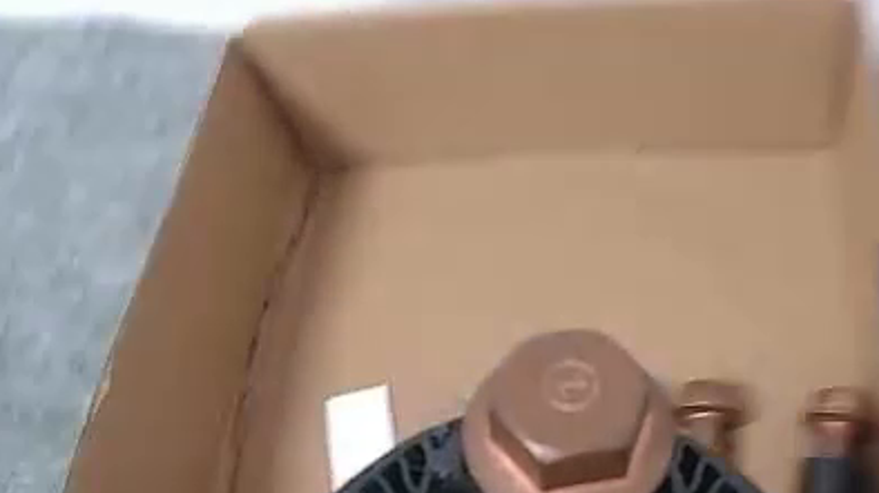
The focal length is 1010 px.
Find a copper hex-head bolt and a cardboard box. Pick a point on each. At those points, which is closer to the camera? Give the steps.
Copper hex-head bolt: pixel (712, 407), depth ≈ 29.5 cm
Cardboard box: pixel (413, 190), depth ≈ 35.8 cm
Compare the depths: 29.5 < 35.8
Answer: copper hex-head bolt
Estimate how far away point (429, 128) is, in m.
0.35
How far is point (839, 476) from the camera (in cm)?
27.5
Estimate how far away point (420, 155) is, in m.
0.36
